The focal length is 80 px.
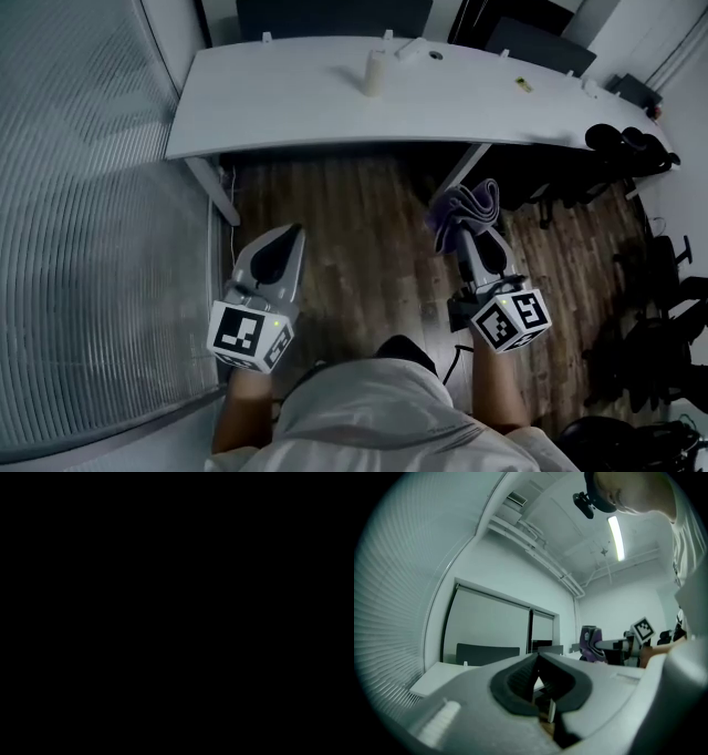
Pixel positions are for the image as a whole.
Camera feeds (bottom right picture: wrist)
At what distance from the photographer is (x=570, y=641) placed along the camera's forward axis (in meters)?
2.20

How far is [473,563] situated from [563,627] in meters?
2.31

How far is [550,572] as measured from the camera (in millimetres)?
2283

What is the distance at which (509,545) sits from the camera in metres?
1.51

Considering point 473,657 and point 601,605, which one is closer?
point 473,657

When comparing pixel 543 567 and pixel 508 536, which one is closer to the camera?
pixel 508 536

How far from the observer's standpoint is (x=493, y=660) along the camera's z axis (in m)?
0.90

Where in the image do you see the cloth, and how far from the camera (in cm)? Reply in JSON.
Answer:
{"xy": [591, 643], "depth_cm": 22.9}

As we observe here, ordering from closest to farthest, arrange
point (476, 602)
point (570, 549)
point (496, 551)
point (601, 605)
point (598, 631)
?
point (598, 631)
point (476, 602)
point (496, 551)
point (570, 549)
point (601, 605)

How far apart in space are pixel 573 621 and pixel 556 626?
0.94 metres

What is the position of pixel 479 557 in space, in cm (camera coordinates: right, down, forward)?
(-88.3, -89.9, 105.2)

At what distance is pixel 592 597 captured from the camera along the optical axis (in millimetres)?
2707

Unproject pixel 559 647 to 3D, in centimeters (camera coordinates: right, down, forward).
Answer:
(56.1, 76.6, 173.4)

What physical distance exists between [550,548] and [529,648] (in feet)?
8.57

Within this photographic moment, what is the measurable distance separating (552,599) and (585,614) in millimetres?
1662

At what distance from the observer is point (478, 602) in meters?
1.09

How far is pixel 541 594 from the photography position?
5.959 feet

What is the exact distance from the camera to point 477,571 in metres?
1.01
